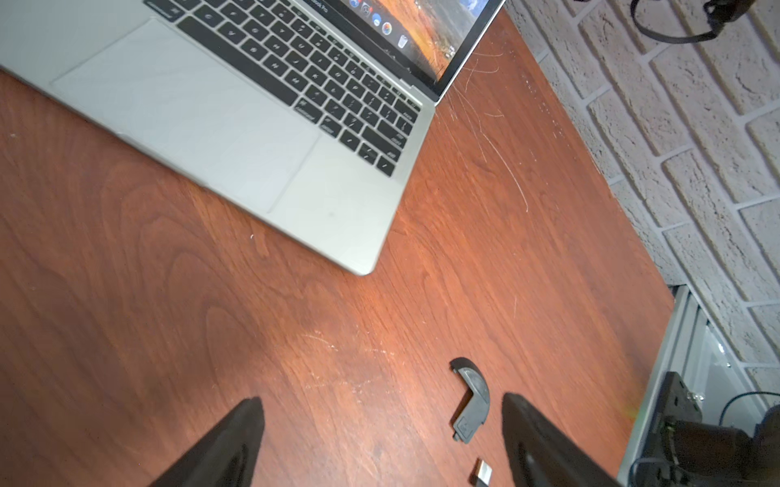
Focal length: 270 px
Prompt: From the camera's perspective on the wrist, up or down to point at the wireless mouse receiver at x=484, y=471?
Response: down

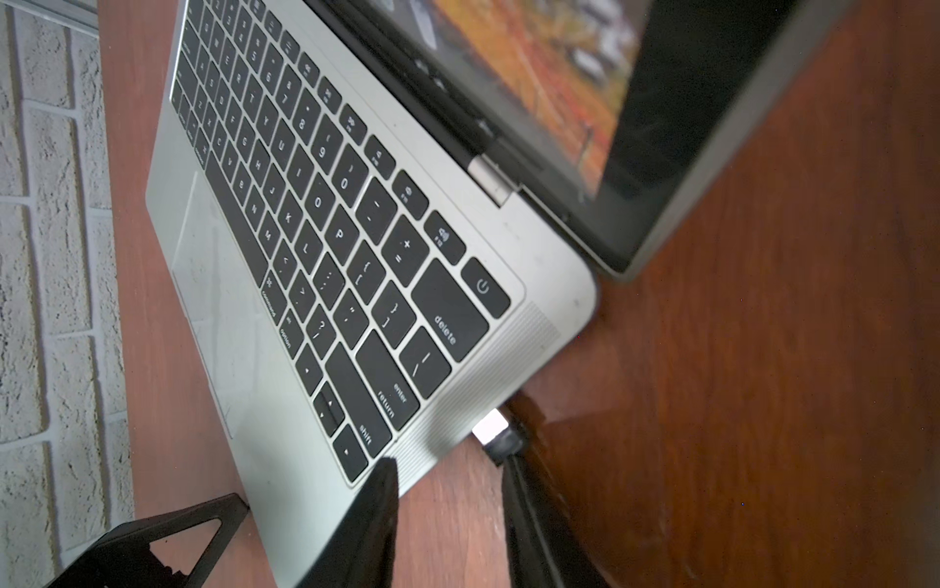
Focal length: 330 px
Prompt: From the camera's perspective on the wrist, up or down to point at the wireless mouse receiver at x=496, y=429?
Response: up

